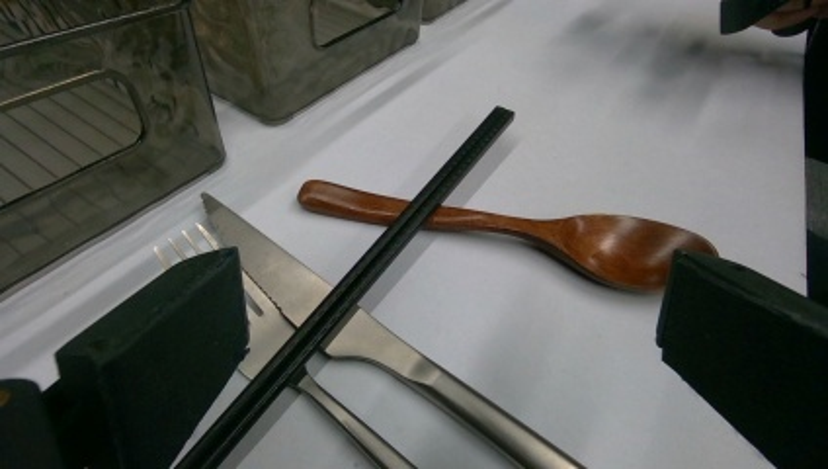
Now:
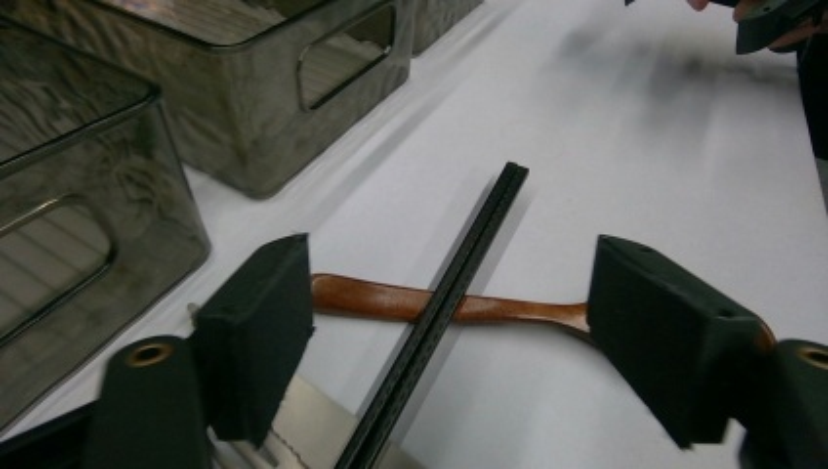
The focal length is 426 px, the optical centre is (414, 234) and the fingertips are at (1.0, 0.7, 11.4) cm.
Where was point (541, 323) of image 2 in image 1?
[508, 234]
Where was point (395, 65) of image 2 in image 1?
[404, 25]
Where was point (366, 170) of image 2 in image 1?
[368, 110]
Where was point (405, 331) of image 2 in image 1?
[384, 231]
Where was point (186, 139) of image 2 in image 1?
[213, 67]
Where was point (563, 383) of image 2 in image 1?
[522, 284]
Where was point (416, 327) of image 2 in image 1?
[391, 226]
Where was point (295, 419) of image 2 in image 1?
[281, 282]
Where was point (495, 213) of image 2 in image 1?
[476, 147]
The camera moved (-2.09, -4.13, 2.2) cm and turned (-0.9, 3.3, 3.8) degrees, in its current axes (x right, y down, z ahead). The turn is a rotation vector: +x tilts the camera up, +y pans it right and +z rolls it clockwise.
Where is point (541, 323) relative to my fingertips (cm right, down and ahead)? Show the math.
Match in image 1: (508, 234)
Lens distortion: small
Corrected for the turn = (508, 234) rotated by (0.9, -3.3, -3.8) degrees = (482, 222)
Parallax in y = 222 - 323 = -101 px
Pixels from centre = 222 - 234 = -12 px
Depth = (focal length * move down - pixels from centre * move ahead) / parallax = (426 * (-4.13) - (-12) * 2.2) / (-101) = (-1759.38 - (-26.4)) / (-101) = -1732.98 / (-101) = 17.2 cm
Right of the camera = (x - centre x) * depth / focal length = (541 - 414) * 17.2 / 426 = 5.1 cm
Down from the camera = (y - centre y) * depth / focal length = (323 - 234) * 17.2 / 426 = 3.6 cm
From the fingertips = (right, down, depth) - fingertips = (5.1, 3.6, 17.2) - (1.0, 0.7, 11.4) = (4.1, 2.9, 5.8) cm
Between the fingers? no
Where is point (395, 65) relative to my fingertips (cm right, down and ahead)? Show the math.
Match in image 1: (404, 25)
Lens distortion: small
Corrected for the turn = (404, 25) rotated by (0.9, -3.3, -3.8) degrees = (365, 18)
Parallax in y = 18 - 65 = -47 px
Pixels from centre = 18 - 234 = -216 px
Depth = (focal length * move down - pixels from centre * move ahead) / parallax = (426 * (-4.13) - (-216) * 2.2) / (-47) = (-1759.38 - (-475.2)) / (-47) = -1284.18 / (-47) = 27.3 cm
Right of the camera = (x - centre x) * depth / focal length = (395 - 414) * 27.3 / 426 = -1.2 cm
Down from the camera = (y - centre y) * depth / focal length = (65 - 234) * 27.3 / 426 = -10.8 cm
From the fingertips = (right, down, depth) - fingertips = (-1.2, -10.8, 27.3) - (1.0, 0.7, 11.4) = (-2.2, -11.5, 15.9) cm
Between the fingers? no
